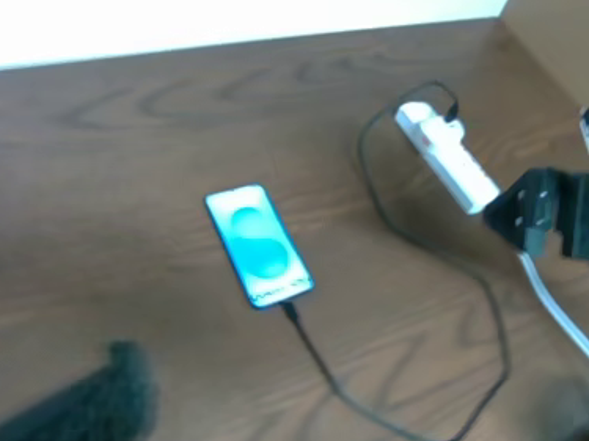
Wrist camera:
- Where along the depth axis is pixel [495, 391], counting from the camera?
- Maybe 22.6 in.
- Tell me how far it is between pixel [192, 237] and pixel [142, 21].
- Straight line: 12.6 in.
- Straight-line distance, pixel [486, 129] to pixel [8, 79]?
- Close to 27.2 in.
